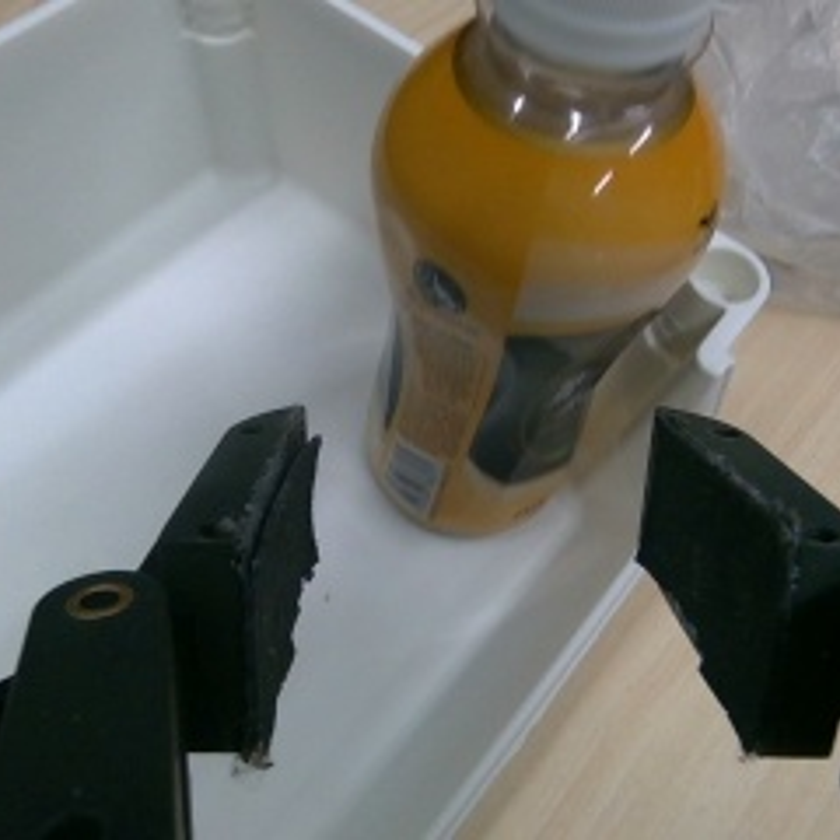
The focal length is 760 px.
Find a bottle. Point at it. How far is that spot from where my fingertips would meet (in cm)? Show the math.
Where the fingertips would meet: at (477, 470), depth ≈ 11.4 cm
Bottle: at (537, 264), depth ≈ 11.1 cm
Forward = object depth - fingertip depth = 11.1 - 11.4 = -0.3 cm
Right of the fingertips ≈ 0.9 cm
Down from the fingertips ≈ -3.0 cm
Straight-line distance = √(forward² + right² + down²) = √((-0.3)² + 0.9² + (-3.0)²) = 3.1 cm
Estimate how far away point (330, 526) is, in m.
0.225
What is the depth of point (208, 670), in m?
0.074
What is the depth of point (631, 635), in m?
0.216
